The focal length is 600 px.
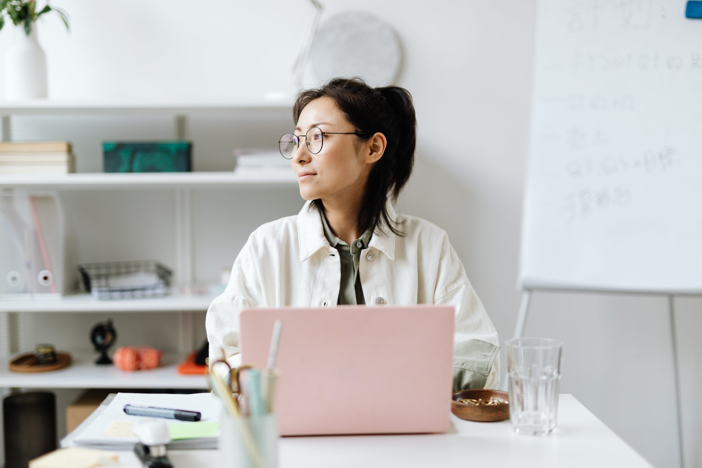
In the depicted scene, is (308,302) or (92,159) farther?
(92,159)

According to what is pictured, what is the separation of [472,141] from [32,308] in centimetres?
165

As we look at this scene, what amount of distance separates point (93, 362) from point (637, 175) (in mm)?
1899

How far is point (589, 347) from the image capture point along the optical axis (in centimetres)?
231

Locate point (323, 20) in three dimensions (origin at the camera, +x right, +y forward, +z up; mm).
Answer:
(-103, 2232, 797)

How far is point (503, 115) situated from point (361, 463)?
174 cm

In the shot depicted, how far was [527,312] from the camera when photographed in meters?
1.73

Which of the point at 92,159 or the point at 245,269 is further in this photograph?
the point at 92,159

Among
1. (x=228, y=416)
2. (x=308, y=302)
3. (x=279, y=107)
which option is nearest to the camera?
(x=228, y=416)

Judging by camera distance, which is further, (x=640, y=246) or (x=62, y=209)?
(x=62, y=209)

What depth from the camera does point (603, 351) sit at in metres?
2.31

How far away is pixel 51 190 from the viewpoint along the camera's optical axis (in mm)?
2127

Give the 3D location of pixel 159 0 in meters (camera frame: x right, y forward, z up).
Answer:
(-0.72, 2.24, 0.88)

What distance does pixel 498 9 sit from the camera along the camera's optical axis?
7.42 ft

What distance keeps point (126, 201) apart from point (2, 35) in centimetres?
78

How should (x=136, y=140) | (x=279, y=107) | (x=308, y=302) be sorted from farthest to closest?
(x=136, y=140)
(x=279, y=107)
(x=308, y=302)

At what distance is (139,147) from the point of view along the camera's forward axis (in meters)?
2.00

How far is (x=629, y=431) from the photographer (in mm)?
2311

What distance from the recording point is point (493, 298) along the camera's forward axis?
2297 mm

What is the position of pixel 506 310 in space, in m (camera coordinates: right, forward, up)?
(0.60, 2.29, -0.29)

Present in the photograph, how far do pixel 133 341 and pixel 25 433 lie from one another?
0.47 m

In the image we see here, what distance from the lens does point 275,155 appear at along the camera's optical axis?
1966 mm

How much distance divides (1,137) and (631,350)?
2537 millimetres
